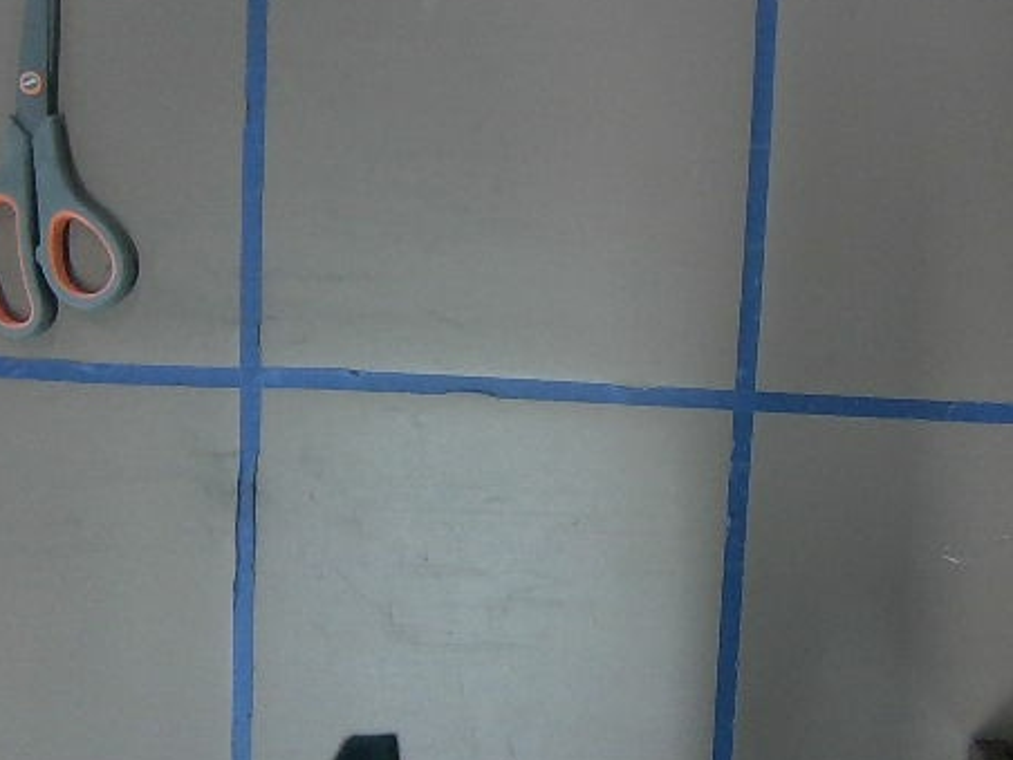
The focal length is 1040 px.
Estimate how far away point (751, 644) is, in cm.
51.3
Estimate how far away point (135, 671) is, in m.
0.522
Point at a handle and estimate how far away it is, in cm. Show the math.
Position in the image: (66, 200)
Endpoints: (36, 168), (113, 302)
Size in the image = sqrt((113 - 36)^2 + (302 - 168)^2) = 155 px
Physical size: about 7.5 cm
Depth = focal length * physical size / size in the image = 1040 * 7.5 / 155 = 50.3 cm
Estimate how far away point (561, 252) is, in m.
0.501
